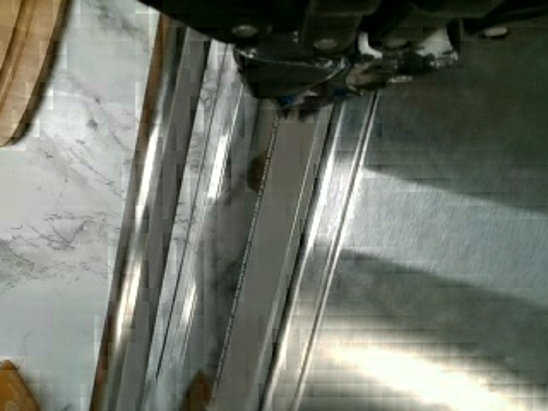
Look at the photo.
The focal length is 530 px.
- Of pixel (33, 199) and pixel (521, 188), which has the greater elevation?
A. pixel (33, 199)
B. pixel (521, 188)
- B
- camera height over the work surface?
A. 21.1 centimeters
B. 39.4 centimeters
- B
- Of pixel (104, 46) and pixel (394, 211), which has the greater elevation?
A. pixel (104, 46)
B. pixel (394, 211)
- B
